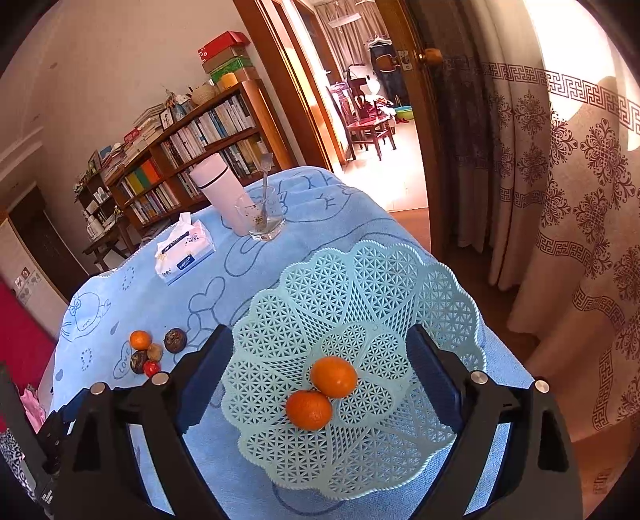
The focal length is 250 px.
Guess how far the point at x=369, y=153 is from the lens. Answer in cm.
around 267.2 centimeters
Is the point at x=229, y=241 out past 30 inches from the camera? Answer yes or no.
no
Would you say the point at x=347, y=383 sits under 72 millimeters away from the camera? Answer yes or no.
no
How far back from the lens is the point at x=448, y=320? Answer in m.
around 0.167 meters
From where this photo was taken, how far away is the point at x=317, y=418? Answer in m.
around 0.159 meters
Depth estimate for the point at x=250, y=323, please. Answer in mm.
around 234 millimeters
